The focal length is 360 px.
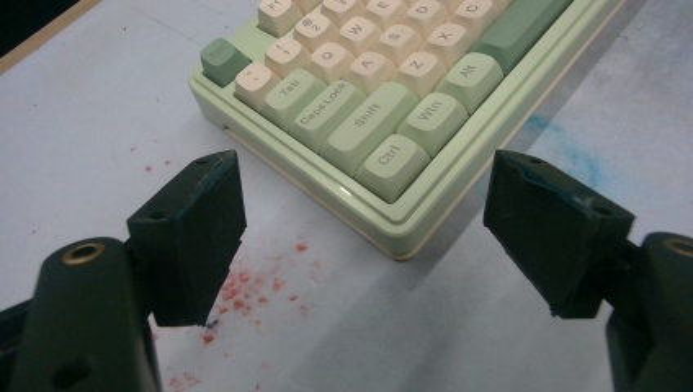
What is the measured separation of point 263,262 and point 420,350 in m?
0.071

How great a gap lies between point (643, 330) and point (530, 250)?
2.9cm

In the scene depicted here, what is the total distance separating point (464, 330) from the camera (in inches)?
4.63

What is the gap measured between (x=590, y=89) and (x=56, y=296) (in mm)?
188

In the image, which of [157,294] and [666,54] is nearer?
[157,294]

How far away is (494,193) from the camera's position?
0.102 m

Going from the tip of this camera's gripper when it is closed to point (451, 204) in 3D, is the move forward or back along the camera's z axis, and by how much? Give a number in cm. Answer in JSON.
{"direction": "forward", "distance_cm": 2.7}

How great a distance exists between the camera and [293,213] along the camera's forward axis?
0.158 meters

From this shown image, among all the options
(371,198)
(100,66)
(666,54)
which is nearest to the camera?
(371,198)

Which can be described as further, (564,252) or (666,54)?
(666,54)

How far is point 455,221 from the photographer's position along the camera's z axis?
0.137 metres

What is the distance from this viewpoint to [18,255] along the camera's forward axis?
18.8 centimetres

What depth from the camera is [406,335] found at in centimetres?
12.1

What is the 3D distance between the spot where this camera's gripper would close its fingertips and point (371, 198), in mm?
19

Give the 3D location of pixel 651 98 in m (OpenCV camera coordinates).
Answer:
(0.121, -0.039, 0.140)

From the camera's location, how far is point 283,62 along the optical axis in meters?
0.156

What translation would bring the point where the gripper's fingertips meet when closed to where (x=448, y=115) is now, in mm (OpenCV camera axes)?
(32, -25, 20)

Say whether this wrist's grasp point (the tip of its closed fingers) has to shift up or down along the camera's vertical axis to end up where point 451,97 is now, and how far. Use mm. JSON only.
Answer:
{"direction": "up", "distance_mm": 33}

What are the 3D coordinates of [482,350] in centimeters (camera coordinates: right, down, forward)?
(4.4, 4.9, 11.3)

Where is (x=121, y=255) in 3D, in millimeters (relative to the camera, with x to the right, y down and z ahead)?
(-45, 12, 70)

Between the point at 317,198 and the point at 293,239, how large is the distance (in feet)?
0.066

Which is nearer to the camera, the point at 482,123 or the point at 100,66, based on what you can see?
the point at 482,123

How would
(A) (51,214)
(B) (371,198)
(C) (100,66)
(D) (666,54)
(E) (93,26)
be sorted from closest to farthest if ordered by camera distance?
1. (B) (371,198)
2. (D) (666,54)
3. (A) (51,214)
4. (C) (100,66)
5. (E) (93,26)

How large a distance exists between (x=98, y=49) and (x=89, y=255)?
0.288 metres

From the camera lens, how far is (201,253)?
0.268 ft

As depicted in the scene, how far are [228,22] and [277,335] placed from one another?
222 mm

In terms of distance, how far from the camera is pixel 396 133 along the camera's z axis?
13.4 centimetres
